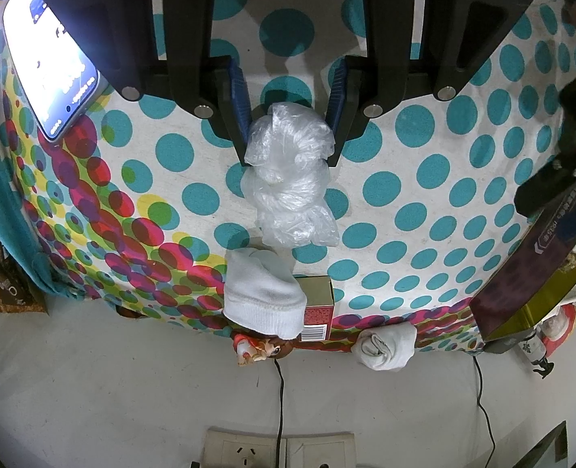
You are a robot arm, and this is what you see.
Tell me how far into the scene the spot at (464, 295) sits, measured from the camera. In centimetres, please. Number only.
22.5
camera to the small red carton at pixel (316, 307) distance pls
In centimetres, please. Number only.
17.3
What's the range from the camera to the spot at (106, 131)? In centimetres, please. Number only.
11.1
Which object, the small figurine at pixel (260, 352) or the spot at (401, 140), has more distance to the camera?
small figurine at pixel (260, 352)
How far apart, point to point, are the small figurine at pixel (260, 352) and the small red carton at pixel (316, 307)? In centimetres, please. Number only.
7.2
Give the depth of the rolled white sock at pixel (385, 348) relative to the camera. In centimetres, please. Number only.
21.9
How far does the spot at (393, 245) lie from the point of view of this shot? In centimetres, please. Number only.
17.1
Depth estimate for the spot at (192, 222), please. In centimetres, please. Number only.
15.8
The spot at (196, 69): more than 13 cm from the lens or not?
Nope.
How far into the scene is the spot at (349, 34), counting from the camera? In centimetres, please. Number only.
8.4
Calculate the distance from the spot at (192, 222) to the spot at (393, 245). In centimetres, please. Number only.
14.3
